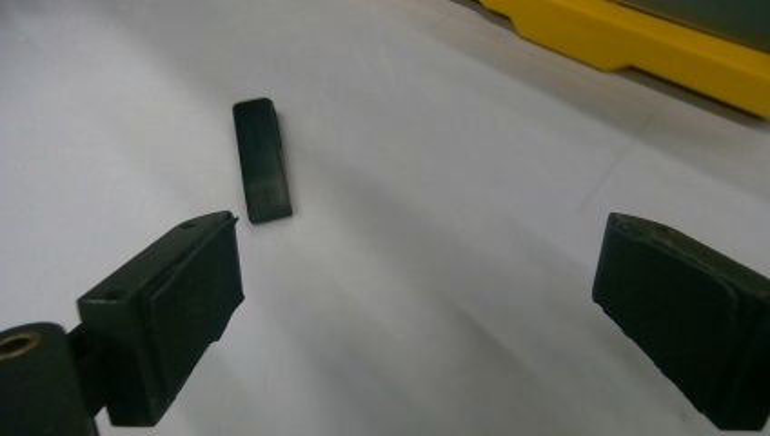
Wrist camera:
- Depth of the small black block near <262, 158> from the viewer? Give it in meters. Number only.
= 0.156
